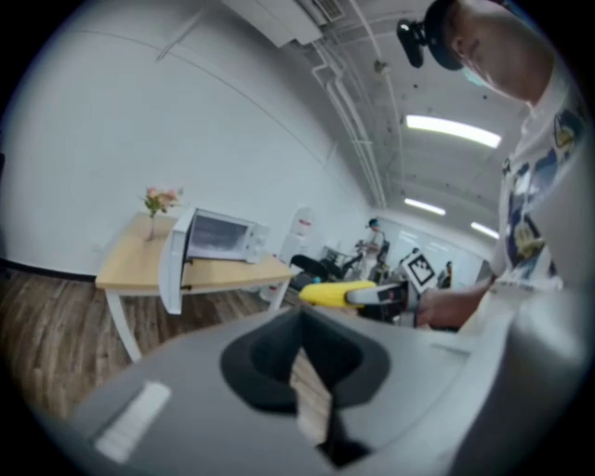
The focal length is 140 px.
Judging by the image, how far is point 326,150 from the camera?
90.61 inches

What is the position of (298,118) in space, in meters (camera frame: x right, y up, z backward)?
(0.005, 1.702, -1.652)

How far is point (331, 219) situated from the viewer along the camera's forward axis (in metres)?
3.201

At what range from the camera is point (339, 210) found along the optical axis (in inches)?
132.13

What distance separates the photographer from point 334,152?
2.465m

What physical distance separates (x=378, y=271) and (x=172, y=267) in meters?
2.970

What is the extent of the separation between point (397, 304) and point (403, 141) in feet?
13.701

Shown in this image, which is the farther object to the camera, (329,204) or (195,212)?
(329,204)

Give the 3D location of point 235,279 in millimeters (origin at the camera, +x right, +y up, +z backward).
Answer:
(-292, -196, -607)

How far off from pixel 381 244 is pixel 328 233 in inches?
48.16

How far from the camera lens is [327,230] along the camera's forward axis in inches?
126.38

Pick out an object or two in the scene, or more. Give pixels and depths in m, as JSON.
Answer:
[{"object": "microwave", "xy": [218, 236], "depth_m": 0.743}, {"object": "corn", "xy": [327, 294], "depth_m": 0.255}]

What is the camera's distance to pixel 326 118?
2.023 m

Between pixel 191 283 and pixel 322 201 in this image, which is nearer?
pixel 191 283

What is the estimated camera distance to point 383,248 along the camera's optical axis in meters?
2.531

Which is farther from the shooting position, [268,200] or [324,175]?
[324,175]

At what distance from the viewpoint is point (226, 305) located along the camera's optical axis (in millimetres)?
1292

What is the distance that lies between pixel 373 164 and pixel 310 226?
2.014 metres
